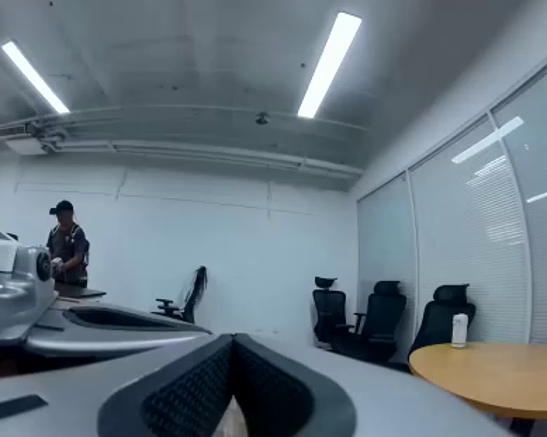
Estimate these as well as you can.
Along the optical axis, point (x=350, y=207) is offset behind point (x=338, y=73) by 95 cm.
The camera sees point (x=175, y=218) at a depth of 290 cm.
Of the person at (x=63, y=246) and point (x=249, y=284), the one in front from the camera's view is the person at (x=63, y=246).
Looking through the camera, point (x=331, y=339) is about 224 cm away.
